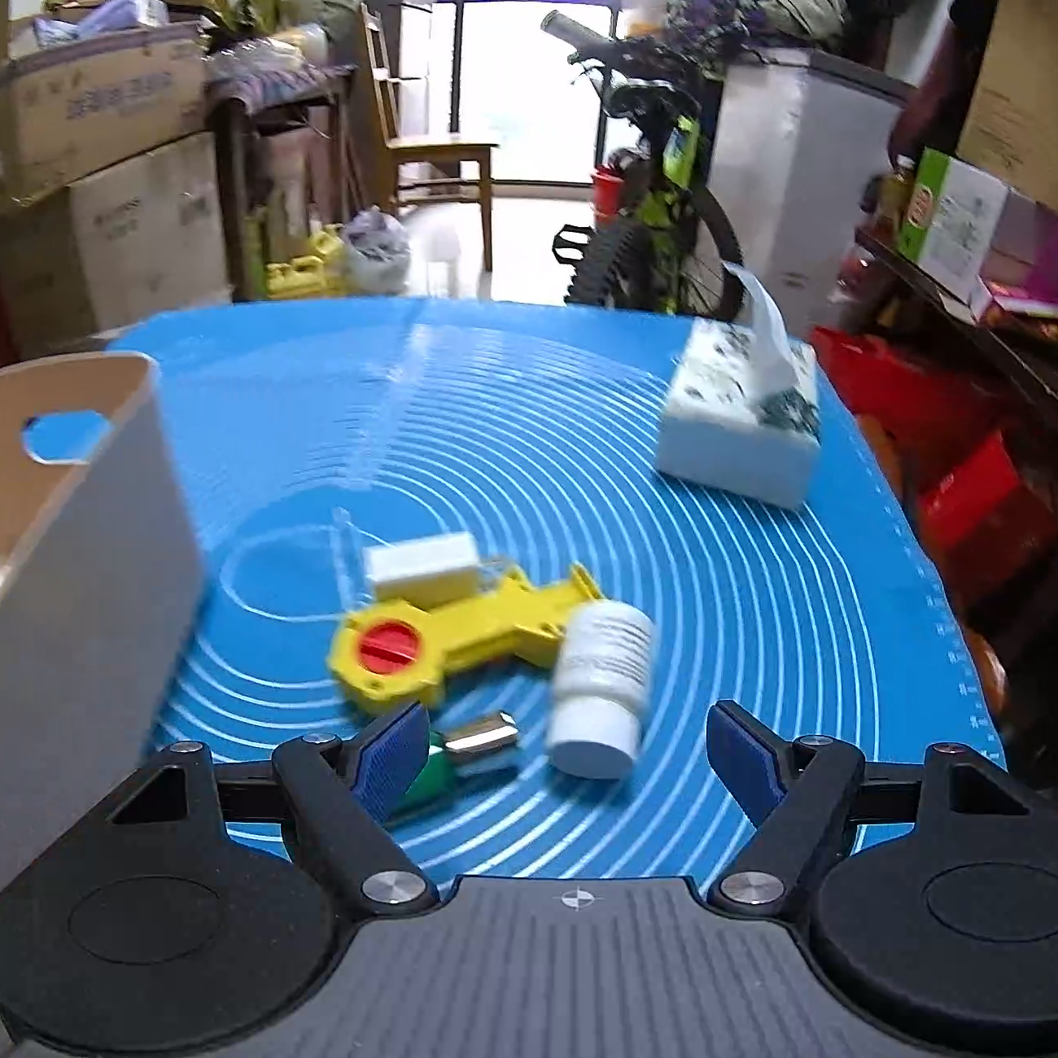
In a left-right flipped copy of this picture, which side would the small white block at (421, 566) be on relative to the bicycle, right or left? right
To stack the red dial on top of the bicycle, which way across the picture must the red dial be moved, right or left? right
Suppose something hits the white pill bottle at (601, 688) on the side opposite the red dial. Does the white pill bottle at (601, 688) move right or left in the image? left
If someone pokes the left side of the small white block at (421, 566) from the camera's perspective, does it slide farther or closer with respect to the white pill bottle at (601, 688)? closer
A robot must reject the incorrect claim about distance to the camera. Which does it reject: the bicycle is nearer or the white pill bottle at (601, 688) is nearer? the bicycle is nearer
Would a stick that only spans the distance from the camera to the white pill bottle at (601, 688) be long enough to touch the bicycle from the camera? no
